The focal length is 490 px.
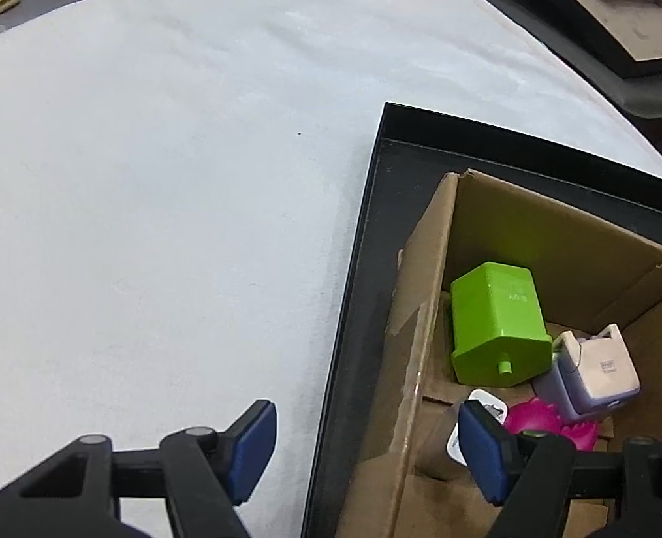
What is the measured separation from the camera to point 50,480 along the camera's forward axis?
0.077 m

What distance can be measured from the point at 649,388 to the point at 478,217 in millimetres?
137

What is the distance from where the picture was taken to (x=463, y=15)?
491mm

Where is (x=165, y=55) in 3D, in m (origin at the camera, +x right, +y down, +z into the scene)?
(-0.159, -0.203, 0.413)

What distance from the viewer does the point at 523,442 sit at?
9.7cm

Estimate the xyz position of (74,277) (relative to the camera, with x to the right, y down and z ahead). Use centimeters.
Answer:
(-16.5, 0.3, 28.1)

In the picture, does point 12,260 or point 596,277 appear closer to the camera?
point 596,277

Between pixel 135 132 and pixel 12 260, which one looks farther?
pixel 135 132

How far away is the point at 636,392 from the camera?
211mm

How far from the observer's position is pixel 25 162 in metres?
0.331

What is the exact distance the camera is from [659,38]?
1.969ft

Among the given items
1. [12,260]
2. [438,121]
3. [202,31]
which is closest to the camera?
[12,260]

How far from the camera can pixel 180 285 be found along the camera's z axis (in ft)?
0.932

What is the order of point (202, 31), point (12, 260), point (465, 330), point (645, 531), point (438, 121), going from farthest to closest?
point (202, 31) > point (438, 121) > point (12, 260) > point (465, 330) > point (645, 531)

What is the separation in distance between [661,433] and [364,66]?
1.236ft

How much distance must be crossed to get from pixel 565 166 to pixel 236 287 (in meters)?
0.261

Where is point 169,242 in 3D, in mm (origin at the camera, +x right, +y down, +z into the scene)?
(-104, -18, 301)

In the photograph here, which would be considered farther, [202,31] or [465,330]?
[202,31]

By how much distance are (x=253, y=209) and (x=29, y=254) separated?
0.527 feet

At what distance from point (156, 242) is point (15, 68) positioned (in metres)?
0.310

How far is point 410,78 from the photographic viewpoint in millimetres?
415

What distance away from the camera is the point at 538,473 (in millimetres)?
78

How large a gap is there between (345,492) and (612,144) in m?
0.385
